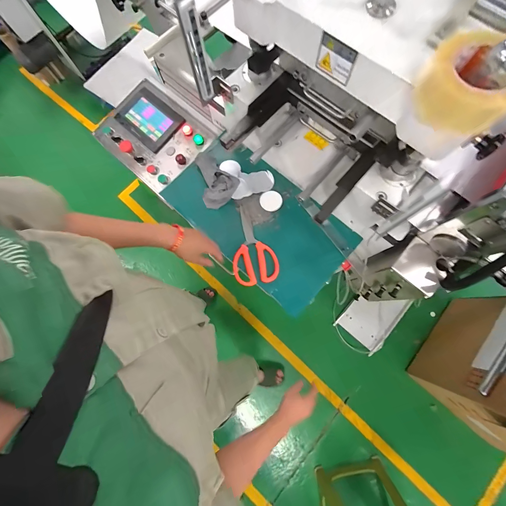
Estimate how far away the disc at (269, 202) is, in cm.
68.6
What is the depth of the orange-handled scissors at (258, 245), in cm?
65.8
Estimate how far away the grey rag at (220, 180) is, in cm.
69.1
